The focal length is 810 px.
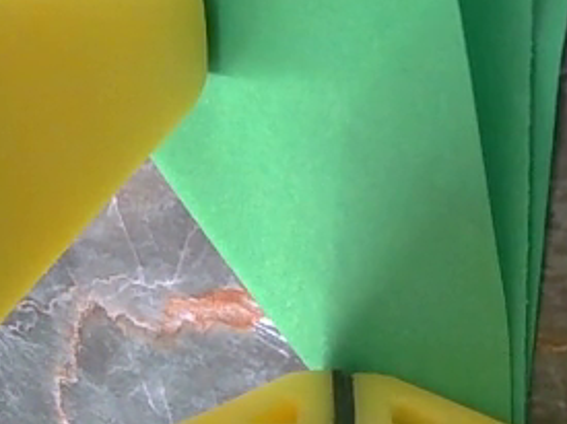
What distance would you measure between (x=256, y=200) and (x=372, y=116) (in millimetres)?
20

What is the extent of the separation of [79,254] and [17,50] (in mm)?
68

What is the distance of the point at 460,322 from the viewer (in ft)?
0.258

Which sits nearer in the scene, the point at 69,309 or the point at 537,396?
the point at 537,396

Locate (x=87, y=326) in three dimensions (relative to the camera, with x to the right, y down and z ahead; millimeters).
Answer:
(-31, 18, 134)

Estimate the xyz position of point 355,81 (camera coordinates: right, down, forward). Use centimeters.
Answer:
(0.7, -1.2, 7.4)

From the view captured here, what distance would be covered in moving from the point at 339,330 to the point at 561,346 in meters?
0.025

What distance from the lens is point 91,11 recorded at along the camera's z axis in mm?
67

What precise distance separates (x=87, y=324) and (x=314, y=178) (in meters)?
0.066

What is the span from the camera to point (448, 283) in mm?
77

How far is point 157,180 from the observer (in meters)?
0.106

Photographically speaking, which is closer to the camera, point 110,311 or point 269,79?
point 269,79

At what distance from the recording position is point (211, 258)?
10.5cm

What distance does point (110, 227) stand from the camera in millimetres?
118

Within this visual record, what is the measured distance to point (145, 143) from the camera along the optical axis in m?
0.079

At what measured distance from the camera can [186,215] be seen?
10.5 cm

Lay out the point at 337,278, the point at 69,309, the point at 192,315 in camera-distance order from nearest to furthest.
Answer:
the point at 337,278 < the point at 192,315 < the point at 69,309

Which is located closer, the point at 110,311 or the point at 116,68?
the point at 116,68

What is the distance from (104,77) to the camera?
0.233 ft

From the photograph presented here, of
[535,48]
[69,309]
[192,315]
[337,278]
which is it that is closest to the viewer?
[535,48]

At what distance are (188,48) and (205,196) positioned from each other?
22 mm

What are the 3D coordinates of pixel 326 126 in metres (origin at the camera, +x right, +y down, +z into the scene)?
(0.004, -0.008, 0.078)

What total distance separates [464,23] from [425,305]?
0.096 feet
